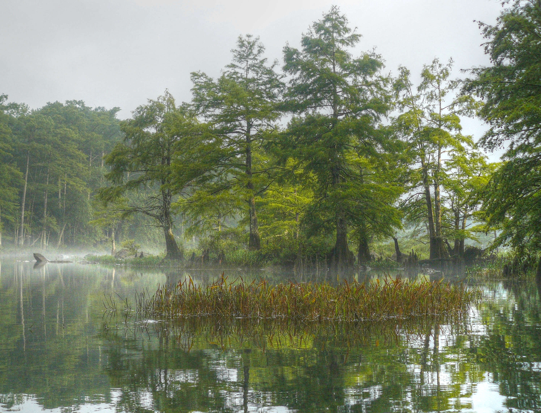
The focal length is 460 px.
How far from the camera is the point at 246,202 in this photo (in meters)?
29.3

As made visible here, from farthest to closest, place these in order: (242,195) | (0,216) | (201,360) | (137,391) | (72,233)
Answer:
(72,233) → (0,216) → (242,195) → (201,360) → (137,391)

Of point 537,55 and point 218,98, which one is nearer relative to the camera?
point 537,55

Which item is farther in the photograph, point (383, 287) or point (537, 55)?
point (537, 55)

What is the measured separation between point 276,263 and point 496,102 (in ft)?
44.7

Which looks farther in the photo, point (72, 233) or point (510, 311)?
point (72, 233)

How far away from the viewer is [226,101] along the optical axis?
2514 cm

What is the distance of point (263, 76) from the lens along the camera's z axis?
96.7 ft

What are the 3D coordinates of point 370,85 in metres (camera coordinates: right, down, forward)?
(5.25, -6.36, 24.20)

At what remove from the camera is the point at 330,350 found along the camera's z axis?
5.44 m

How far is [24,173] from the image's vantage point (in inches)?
2058

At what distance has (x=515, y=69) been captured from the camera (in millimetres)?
13844

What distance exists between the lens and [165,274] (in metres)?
22.1

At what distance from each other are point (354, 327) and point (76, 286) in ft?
35.6

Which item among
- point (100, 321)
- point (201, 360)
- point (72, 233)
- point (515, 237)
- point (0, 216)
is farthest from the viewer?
point (72, 233)

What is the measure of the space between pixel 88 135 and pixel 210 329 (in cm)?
6014

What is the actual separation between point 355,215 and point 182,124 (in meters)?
12.3

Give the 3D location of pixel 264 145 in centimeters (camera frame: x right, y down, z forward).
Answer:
(-33, -338, 2566)

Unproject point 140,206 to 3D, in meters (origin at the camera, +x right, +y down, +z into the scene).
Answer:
(-17.73, -0.04, 62.88)

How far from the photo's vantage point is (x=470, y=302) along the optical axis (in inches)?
403

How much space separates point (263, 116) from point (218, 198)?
5.29 meters

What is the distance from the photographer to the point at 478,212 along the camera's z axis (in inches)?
1059

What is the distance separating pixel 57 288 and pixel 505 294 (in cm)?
1296
